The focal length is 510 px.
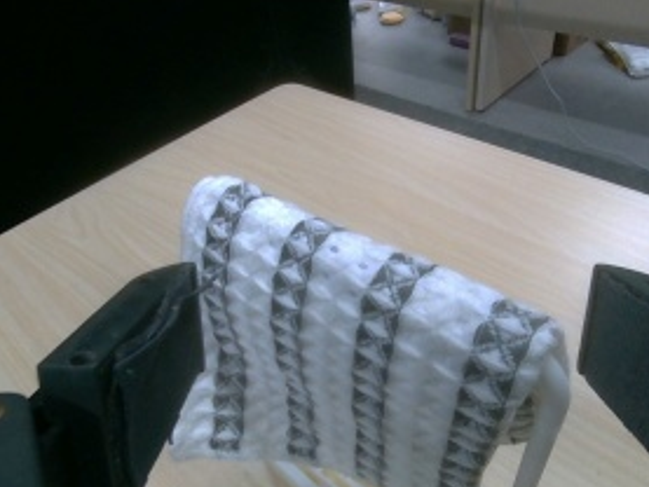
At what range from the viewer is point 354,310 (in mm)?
156

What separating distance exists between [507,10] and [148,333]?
180.3 centimetres

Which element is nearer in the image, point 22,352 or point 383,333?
point 383,333

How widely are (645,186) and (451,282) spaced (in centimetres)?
157.6

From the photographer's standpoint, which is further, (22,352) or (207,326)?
(22,352)

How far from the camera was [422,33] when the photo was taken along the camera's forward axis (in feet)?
7.937

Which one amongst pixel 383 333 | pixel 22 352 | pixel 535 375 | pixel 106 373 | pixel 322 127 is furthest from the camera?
pixel 322 127

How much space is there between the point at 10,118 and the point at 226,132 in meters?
0.741

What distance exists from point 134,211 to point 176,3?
3.201 feet

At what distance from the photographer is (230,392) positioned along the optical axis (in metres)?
0.222

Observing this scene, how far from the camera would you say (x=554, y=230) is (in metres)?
0.436

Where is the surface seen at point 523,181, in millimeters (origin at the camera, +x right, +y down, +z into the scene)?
(196, -61, 494)

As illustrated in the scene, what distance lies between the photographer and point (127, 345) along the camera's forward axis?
2.78 inches

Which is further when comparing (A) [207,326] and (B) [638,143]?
(B) [638,143]

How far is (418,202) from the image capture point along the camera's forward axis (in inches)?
19.25

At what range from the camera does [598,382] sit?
94mm

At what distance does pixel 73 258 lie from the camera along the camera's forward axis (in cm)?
48.7

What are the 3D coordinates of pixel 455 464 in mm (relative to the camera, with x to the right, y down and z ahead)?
(44, 73, 165)

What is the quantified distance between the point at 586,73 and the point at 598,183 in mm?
1782

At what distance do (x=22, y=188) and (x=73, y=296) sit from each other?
36.00 inches

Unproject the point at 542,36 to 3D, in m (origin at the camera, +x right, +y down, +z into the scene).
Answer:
(0.843, -0.801, 1.945)

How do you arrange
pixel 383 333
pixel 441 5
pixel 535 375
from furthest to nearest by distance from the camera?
pixel 441 5 → pixel 383 333 → pixel 535 375

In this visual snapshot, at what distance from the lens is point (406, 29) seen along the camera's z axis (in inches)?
97.99
